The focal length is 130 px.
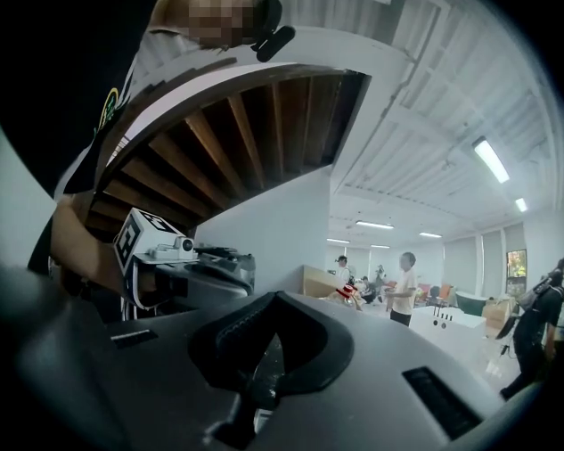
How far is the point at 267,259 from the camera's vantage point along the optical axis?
1623mm

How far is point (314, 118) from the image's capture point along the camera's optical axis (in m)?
1.022

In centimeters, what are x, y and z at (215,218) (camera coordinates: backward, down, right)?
(-167.5, -8.6, -88.8)

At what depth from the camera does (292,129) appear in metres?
1.065

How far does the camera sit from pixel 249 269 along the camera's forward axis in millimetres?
1162

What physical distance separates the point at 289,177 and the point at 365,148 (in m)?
0.992

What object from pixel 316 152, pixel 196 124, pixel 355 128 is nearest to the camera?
pixel 196 124

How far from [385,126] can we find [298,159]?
983mm

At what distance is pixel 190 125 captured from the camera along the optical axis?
1.963 ft

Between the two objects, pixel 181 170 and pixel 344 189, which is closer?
pixel 181 170

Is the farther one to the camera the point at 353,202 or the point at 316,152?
the point at 353,202

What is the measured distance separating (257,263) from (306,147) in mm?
1509

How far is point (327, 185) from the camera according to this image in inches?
70.75

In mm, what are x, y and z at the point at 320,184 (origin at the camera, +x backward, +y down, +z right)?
(-1787, -566, 535)

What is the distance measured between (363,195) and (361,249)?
3751 millimetres

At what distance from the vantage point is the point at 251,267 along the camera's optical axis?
1196 mm

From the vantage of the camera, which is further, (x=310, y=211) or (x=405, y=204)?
(x=405, y=204)

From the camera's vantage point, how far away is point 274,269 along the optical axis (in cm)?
160.6

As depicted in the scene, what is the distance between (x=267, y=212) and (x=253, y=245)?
453 millimetres

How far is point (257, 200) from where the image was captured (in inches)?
67.11

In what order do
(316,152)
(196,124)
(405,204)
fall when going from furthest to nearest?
(405,204)
(316,152)
(196,124)

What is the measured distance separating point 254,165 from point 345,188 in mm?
1858

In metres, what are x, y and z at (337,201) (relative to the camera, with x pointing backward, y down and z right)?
(-2.915, -0.538, 1.265)
